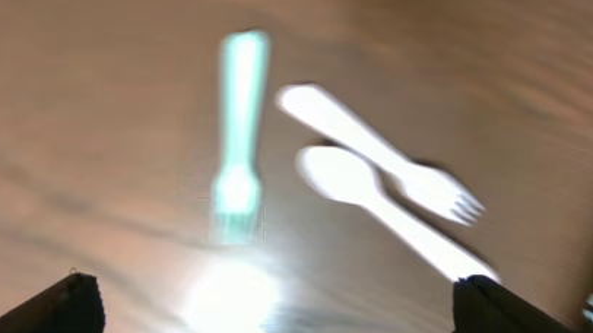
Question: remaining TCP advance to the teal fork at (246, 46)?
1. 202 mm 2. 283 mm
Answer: 2.

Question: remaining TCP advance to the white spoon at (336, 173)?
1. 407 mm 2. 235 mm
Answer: 2.

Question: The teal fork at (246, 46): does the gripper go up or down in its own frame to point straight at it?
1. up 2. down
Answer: 2.

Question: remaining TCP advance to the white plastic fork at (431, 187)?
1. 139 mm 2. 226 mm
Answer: 2.

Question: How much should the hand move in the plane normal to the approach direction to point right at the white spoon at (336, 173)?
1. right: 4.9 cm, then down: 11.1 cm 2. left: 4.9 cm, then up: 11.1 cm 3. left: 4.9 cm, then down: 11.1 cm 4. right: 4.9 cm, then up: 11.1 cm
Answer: 1.

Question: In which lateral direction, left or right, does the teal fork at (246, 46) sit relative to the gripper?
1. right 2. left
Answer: 2.

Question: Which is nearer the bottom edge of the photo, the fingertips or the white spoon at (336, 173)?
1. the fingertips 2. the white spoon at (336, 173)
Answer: 1.

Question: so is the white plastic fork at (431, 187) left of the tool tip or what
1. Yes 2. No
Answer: 2.

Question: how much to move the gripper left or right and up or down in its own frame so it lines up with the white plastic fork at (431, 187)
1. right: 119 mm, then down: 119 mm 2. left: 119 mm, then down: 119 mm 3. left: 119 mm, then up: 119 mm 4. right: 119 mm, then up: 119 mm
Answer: 1.

